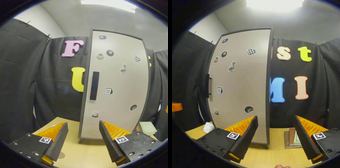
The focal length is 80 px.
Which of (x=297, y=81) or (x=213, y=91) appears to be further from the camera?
(x=297, y=81)

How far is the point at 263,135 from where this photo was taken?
0.31 m

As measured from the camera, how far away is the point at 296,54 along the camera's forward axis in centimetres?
93.3

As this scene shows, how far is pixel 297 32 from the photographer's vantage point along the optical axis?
0.93 metres

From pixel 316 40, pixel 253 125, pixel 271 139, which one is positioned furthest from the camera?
pixel 316 40

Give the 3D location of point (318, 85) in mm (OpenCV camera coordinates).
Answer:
(703, 13, 642)

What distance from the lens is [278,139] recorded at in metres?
0.43

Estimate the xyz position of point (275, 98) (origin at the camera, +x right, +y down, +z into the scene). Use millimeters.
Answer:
(240, 210, 898)

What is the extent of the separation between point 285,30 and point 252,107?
1.59 metres

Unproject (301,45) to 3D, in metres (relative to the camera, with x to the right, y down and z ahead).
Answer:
(0.693, -0.755, 0.920)

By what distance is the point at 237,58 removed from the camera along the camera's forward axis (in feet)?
1.17

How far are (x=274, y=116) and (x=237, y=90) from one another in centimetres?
75.6

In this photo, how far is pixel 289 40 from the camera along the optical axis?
991 mm

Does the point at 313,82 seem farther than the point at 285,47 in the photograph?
No

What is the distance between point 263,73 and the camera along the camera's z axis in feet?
1.05

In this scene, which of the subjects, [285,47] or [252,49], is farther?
[285,47]

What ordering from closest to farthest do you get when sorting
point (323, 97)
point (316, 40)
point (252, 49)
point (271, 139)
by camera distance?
point (252, 49) < point (271, 139) < point (323, 97) < point (316, 40)

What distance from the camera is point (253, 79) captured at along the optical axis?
330 mm

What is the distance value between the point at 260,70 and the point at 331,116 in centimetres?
82.9

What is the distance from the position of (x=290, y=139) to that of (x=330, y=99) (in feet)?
1.99

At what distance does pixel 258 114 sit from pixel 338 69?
2.917ft

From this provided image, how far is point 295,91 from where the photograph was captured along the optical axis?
860mm

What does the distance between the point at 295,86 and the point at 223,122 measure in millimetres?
905
